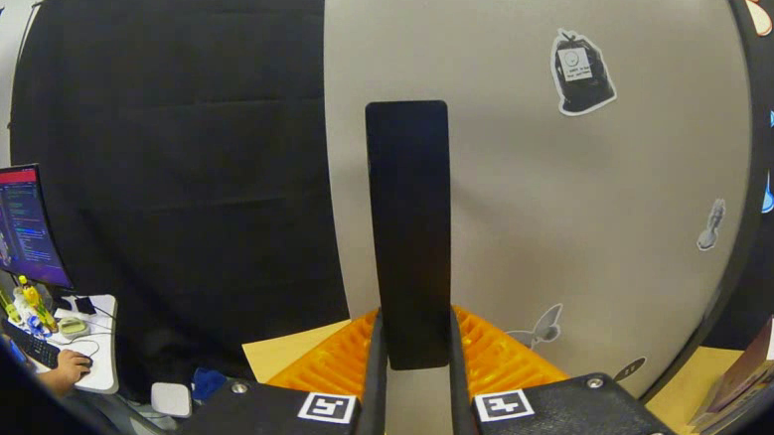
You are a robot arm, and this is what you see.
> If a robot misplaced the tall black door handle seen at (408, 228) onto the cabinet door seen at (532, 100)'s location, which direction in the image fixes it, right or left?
Left
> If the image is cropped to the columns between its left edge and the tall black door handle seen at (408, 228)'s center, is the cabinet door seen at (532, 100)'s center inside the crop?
No
